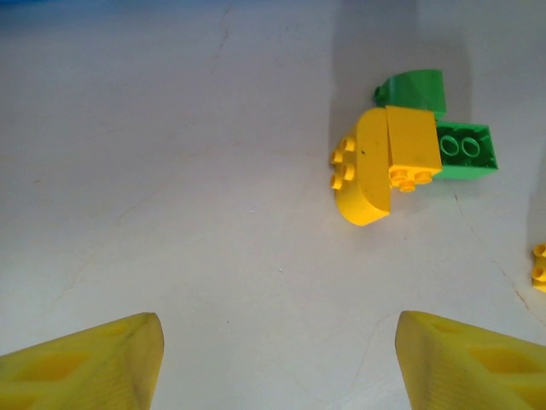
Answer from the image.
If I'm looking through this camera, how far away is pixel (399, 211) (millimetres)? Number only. 214
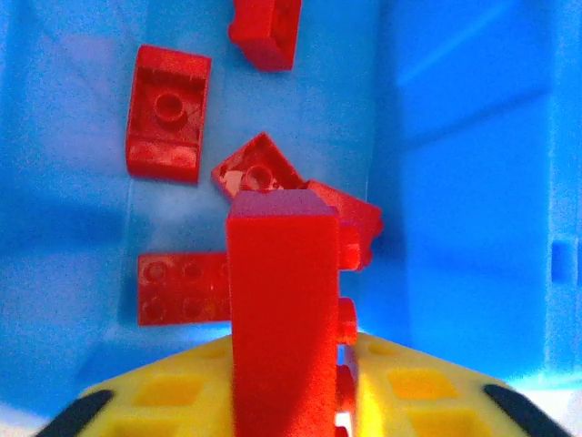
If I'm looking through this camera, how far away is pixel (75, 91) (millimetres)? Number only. 102
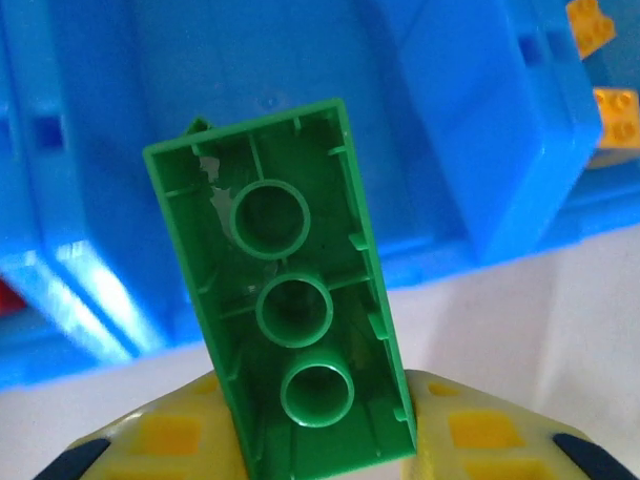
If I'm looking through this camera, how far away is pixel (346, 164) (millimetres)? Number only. 75
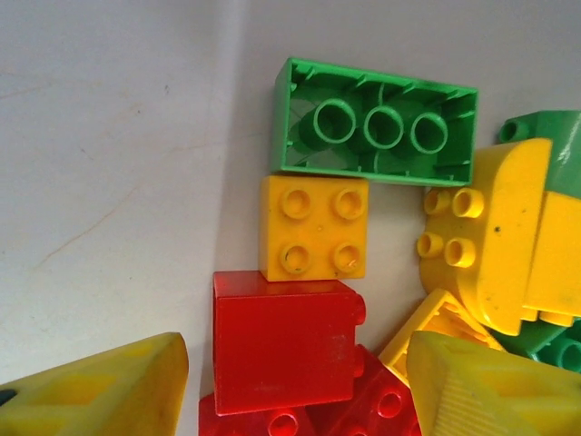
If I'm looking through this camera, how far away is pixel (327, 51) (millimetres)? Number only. 125
